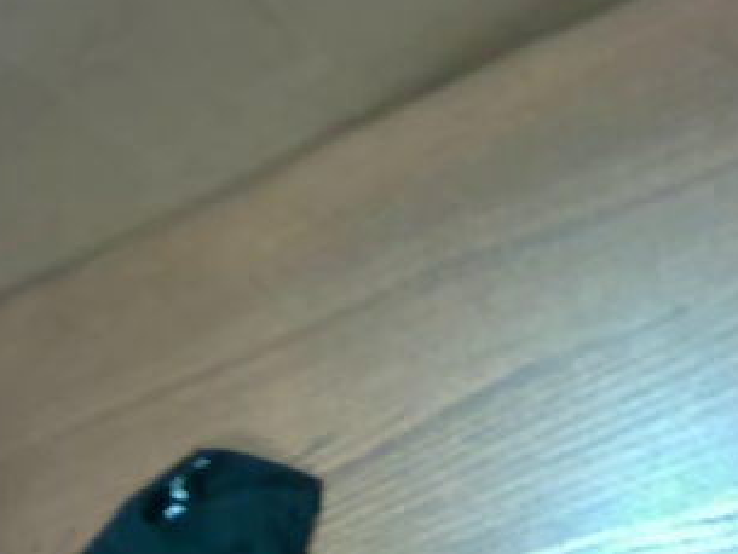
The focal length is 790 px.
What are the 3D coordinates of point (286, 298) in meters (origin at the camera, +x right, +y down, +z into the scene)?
(-0.065, 0.018, 0.634)

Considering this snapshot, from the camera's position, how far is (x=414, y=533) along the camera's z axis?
1.675 feet

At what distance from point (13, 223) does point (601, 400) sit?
1.657ft

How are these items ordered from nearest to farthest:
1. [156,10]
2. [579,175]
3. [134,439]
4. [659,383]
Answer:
[659,383]
[156,10]
[579,175]
[134,439]

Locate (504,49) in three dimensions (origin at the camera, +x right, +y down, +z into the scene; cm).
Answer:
(11.1, -18.3, 64.3)

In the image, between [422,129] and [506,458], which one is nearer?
[506,458]

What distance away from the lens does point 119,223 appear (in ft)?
2.368

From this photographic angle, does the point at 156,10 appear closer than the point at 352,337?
Yes

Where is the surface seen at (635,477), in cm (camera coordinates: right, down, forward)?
(16.3, 12.3, 46.6)

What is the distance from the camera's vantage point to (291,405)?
59.1 cm

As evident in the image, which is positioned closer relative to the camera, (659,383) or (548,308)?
(659,383)

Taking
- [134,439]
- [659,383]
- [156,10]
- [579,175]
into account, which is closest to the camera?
[659,383]

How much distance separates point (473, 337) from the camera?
1.807 ft

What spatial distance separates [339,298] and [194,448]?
164 millimetres

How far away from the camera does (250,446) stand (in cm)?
59.3

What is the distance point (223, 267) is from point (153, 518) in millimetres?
213

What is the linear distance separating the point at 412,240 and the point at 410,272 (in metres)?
0.027

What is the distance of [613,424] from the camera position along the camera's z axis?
0.484m

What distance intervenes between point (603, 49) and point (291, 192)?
0.275 meters

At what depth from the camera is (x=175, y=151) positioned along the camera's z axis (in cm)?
65.0

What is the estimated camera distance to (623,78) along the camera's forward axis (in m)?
0.585

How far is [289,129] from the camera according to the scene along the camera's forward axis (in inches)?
26.18

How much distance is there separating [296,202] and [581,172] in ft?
0.781
